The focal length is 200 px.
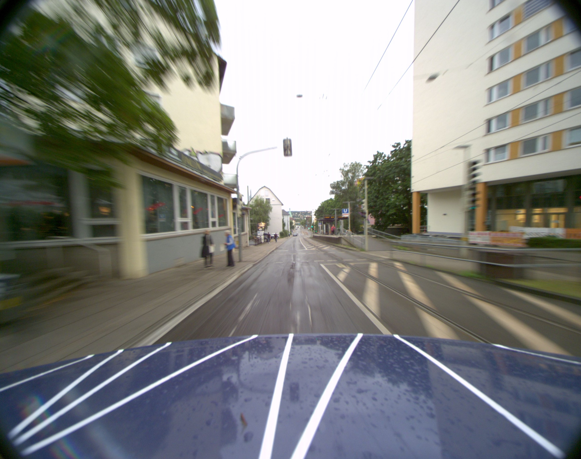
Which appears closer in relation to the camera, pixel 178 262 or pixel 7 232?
pixel 7 232

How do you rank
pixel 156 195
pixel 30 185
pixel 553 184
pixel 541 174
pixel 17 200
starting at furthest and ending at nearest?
pixel 553 184 → pixel 541 174 → pixel 156 195 → pixel 17 200 → pixel 30 185

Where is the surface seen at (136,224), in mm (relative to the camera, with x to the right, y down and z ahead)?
(-5023, -253, 6615)

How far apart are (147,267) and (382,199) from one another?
34.9 metres

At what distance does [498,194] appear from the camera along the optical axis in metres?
20.5

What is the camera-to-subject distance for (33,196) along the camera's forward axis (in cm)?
589

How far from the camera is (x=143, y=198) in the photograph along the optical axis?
7.66 meters

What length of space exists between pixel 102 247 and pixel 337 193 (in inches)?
1971

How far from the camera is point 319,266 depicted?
10.0m

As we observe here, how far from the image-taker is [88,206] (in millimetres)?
6368

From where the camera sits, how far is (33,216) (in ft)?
19.3

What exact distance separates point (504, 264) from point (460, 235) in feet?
76.2

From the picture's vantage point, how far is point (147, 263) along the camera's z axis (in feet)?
23.2

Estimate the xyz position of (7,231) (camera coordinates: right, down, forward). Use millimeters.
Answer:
(-3806, 1, 2728)

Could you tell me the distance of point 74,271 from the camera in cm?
593

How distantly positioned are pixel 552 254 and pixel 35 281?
2208 cm

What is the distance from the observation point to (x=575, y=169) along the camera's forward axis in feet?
46.8

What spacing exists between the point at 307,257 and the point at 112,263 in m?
10.1

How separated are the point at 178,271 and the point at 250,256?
611 centimetres

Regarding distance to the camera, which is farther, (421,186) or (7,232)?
(421,186)

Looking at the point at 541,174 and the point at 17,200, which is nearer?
the point at 17,200

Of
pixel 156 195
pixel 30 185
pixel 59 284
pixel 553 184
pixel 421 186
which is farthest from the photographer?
pixel 421 186

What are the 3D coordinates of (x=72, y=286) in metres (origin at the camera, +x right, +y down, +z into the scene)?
(-6.04, 1.49, 5.61)
